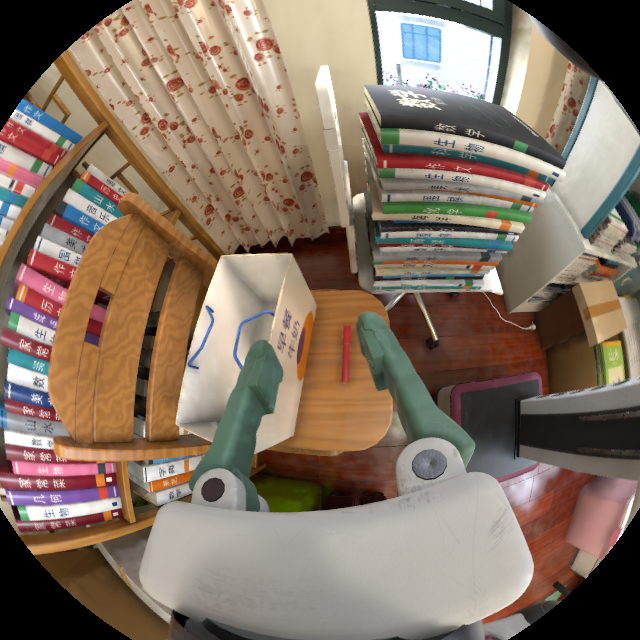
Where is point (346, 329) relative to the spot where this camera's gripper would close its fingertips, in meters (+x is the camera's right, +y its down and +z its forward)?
(0.057, 0.003, 0.334)

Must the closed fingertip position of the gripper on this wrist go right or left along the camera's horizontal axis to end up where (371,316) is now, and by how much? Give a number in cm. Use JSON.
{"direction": "right", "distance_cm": 2.9}

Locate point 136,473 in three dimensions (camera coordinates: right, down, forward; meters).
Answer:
(-0.405, 0.339, 0.289)

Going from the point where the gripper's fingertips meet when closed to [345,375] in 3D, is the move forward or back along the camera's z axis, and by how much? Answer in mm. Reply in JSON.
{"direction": "forward", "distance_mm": 302}

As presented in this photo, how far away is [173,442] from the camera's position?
30.6 cm

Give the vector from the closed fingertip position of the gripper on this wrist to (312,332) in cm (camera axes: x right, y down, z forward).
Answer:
(-1.5, 1.0, 36.3)

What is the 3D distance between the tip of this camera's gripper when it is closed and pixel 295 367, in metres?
0.282

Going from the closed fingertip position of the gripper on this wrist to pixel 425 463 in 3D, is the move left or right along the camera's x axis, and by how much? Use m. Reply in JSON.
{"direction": "right", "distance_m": 0.028}

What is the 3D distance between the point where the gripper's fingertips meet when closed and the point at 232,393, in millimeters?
57

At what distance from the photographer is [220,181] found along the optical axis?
0.692 metres

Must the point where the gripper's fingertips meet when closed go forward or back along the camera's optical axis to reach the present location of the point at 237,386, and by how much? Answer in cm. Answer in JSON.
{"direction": "back", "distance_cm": 3.0}

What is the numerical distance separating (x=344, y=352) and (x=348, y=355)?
1.0 cm

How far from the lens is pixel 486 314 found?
869 mm

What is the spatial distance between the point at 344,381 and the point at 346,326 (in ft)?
0.380

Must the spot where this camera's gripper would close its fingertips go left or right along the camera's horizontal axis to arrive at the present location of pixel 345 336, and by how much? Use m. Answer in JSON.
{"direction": "right", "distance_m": 0.055}

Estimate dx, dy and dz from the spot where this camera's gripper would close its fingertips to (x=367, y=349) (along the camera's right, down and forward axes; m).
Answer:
(0.024, -0.003, -0.031)

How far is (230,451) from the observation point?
69 millimetres

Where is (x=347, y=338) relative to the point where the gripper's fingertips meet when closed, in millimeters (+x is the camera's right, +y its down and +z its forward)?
(59, 21, 327)

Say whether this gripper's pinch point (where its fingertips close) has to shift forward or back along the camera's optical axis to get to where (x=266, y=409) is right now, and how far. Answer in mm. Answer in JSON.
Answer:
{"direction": "back", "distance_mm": 28}
